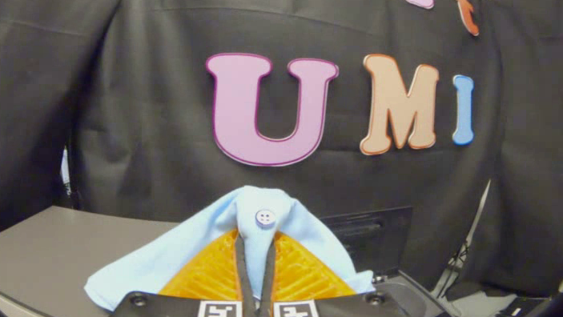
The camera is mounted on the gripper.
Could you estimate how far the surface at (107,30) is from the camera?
44.4 cm

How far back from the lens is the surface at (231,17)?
54.2 cm

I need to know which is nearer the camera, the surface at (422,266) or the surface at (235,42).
the surface at (235,42)

